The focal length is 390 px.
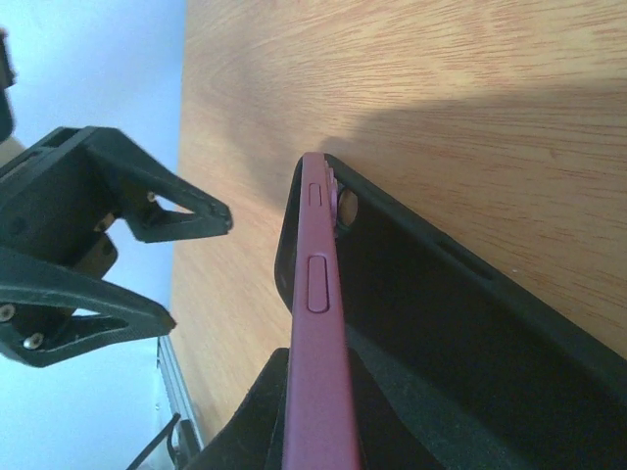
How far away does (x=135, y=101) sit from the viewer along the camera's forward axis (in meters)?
0.489

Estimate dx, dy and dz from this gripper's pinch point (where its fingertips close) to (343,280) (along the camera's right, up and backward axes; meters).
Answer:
(0.013, 0.014, -0.062)

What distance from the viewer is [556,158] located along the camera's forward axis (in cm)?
8.3

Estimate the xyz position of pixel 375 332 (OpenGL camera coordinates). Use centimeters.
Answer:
(2.4, -3.7, -14.0)

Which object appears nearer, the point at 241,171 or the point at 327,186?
the point at 327,186

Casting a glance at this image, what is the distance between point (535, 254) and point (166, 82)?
51.4cm

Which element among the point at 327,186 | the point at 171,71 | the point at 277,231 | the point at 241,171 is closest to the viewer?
the point at 327,186

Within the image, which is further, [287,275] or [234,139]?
[234,139]

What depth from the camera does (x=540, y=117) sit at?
0.282ft

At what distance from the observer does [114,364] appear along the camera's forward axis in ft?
1.965

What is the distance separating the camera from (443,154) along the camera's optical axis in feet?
0.365

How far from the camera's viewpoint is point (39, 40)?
427 millimetres

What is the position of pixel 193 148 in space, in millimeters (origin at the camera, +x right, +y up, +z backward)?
(-127, 91, -417)

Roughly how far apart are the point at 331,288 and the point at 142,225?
0.152 m

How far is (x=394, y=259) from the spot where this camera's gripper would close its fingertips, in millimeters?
50

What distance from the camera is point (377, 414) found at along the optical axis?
2.38 inches

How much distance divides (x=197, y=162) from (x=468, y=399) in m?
0.360

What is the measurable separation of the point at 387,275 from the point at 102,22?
49.1 centimetres

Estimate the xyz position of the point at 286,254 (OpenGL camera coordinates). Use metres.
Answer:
(-0.012, -0.011, -0.197)

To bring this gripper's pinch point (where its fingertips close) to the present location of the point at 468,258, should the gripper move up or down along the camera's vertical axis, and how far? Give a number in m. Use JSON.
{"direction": "up", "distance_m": 0.027}

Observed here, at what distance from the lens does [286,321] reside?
0.707 feet

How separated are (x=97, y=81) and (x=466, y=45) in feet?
1.600

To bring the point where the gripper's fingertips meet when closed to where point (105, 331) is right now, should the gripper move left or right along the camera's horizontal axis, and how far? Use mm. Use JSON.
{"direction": "left", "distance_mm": 88}

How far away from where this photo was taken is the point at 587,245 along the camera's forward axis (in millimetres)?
78

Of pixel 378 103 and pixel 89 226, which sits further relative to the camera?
pixel 89 226

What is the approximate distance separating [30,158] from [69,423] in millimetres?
576

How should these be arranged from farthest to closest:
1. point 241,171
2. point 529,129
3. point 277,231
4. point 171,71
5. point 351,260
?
point 171,71, point 241,171, point 277,231, point 351,260, point 529,129
